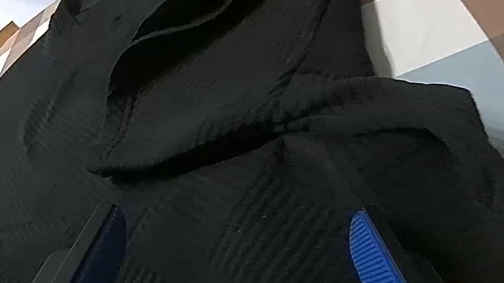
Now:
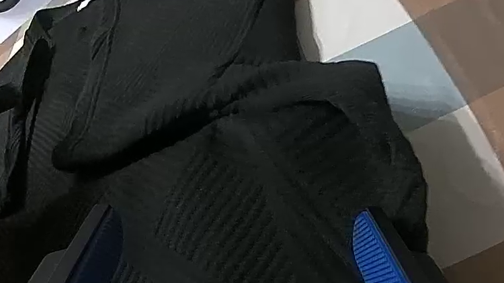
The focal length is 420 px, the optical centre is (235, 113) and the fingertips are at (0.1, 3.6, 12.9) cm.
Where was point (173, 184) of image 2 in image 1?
[232, 205]
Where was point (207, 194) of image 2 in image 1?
[272, 221]
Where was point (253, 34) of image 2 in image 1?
[317, 41]
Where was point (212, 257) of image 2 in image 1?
out of view
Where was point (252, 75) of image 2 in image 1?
[325, 90]
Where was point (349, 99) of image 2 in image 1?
[448, 130]
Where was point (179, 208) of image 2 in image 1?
[240, 233]
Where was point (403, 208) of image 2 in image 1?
[497, 252]
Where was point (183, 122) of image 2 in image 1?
[243, 135]
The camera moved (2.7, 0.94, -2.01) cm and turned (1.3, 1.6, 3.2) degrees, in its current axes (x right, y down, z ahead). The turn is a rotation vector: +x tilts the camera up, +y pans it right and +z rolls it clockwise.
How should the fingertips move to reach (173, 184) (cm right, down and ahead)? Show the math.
Same point in image 1: (232, 205)
Lens distortion: small
With the camera's turn undone = (232, 205) rotated by (-1.3, -1.6, -3.2) degrees = (226, 215)
Shift in x = 226 - 173 = 53 px
Pixels from centre = 226 - 235 = -9 px
Depth = (focal length × move right - pixels from centre × move ahead) / shift = (420 × 2.7 - (-9) × (-2.01)) / 53 = (1134 - 18.09) / 53 = 1115.91 / 53 = 21.1 cm
Right of the camera = (x - centre x) × depth / focal length = (173 - 235) × 21.1 / 420 = -3.1 cm
Down from the camera = (y - centre y) × depth / focal length = (184 - 113) × 21.1 / 420 = 3.6 cm
From the fingertips = (right, down, depth) - fingertips = (-3.1, 3.6, 21.1) - (0.1, 3.6, 12.9) = (-3.2, 0.0, 8.2) cm
Between the fingers? no
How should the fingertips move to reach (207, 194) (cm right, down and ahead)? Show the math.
Same point in image 1: (272, 221)
Lens distortion: small
With the camera's turn undone = (272, 221) rotated by (-1.3, -1.6, -3.2) degrees = (267, 229)
Shift in x = 267 - 207 = 60 px
Pixels from centre = 267 - 235 = 32 px
Depth = (focal length × move right - pixels from centre × move ahead) / shift = (420 × 2.7 - 32 × (-2.01)) / 60 = (1134 - (-64.32)) / 60 = 1198.32 / 60 = 20.0 cm
Right of the camera = (x - centre x) × depth / focal length = (207 - 235) × 20.0 / 420 = -1.3 cm
Down from the camera = (y - centre y) × depth / focal length = (194 - 113) × 20.0 / 420 = 3.9 cm
From the fingertips = (right, down, depth) - fingertips = (-1.3, 3.9, 20.0) - (0.1, 3.6, 12.9) = (-1.4, 0.3, 7.1) cm
Between the fingers? no
